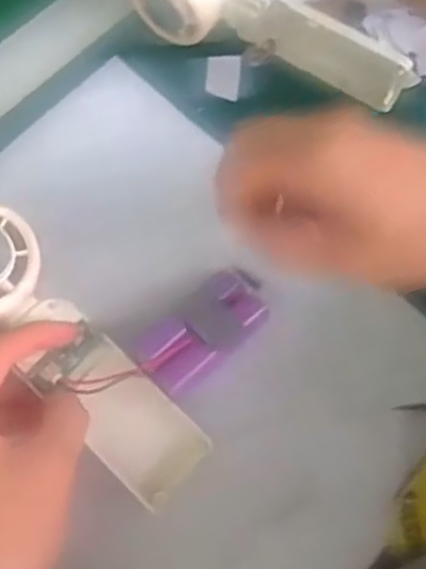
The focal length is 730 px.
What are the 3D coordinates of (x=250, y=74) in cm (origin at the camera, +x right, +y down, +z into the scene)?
(2.2, -13.0, 44.3)

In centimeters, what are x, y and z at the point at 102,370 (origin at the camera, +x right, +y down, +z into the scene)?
(-5.4, 4.0, 35.1)

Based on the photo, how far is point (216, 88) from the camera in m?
0.436

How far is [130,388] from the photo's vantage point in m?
0.349

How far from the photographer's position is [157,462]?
13.87 inches

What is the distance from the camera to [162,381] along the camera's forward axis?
361 millimetres

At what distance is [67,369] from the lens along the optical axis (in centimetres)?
34.5

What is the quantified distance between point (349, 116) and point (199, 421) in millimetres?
159

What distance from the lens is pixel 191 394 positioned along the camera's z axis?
0.361 metres

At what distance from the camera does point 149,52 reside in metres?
0.433

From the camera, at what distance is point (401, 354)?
1.288 feet

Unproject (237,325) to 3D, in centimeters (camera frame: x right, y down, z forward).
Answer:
(1.1, 1.9, 36.7)

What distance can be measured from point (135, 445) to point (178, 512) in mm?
36

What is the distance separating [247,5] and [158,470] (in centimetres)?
25.7

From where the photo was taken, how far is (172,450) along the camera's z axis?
35.5 cm
